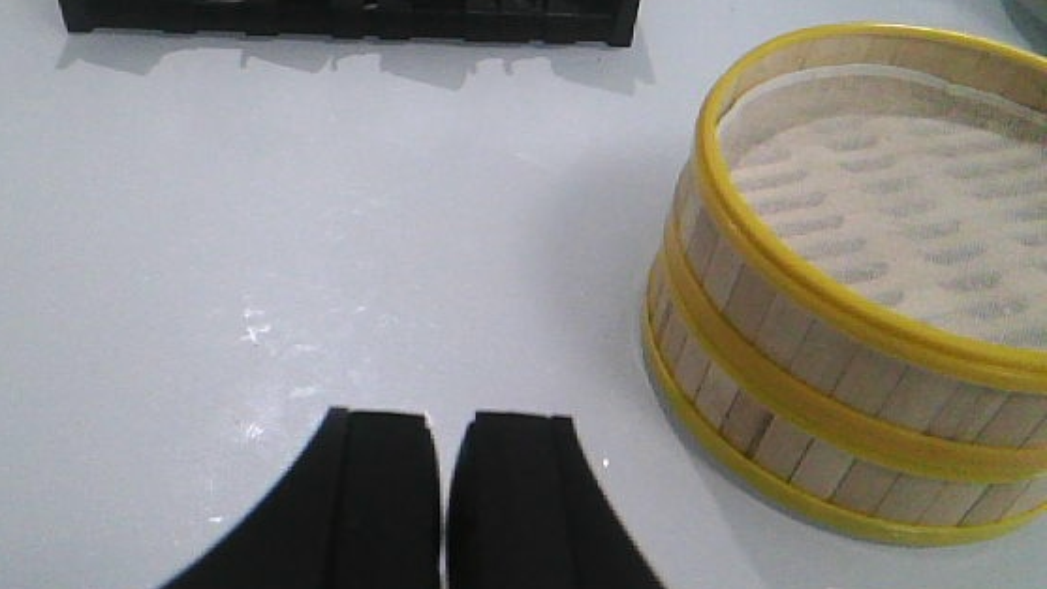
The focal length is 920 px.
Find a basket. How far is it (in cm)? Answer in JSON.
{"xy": [844, 322], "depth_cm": 33.9}
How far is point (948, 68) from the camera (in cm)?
47.3
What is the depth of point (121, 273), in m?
0.501
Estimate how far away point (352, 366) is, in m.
0.466
